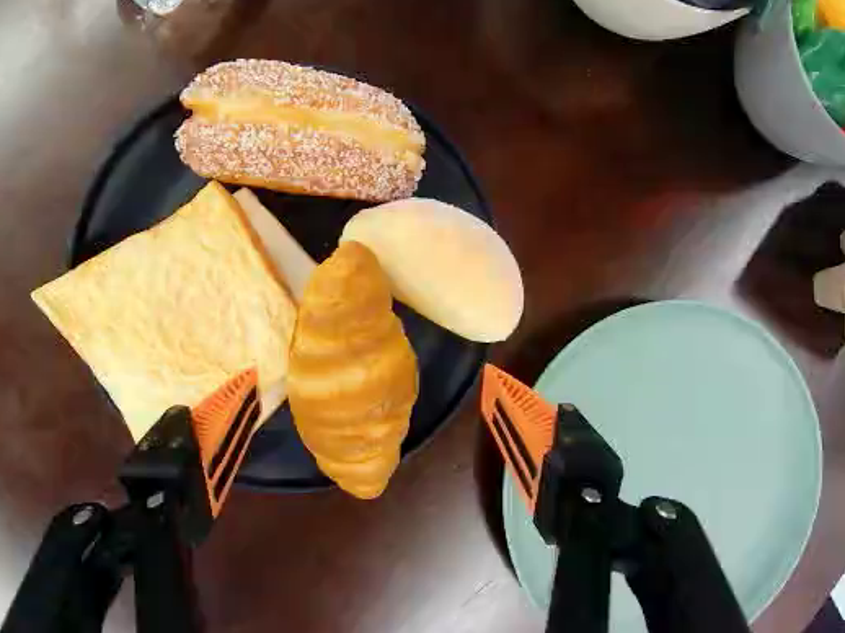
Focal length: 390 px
<question>To pick up the smooth roll at x=446, y=265, how wide is it across? Give it in centimeters. Digits only.</question>
<answer>5.9</answer>
<question>To pick up the sugared bun at x=243, y=152, how wide is it across? Give it in centimeters. Digits only.</question>
<answer>6.3</answer>
<question>What's the length of the vector from the smooth roll at x=446, y=265 to the sugared bun at x=243, y=152? Give it in centimeters. Digits only.</question>
<answer>11.8</answer>
<question>The smooth roll at x=446, y=265 — how long is it? Give it in centimeters. Digits only.</question>
<answer>10.8</answer>
<question>Which one is farther, camera-wise: the green plate at x=666, y=460 or the croissant at x=353, y=380?</question>
<answer>green plate</answer>
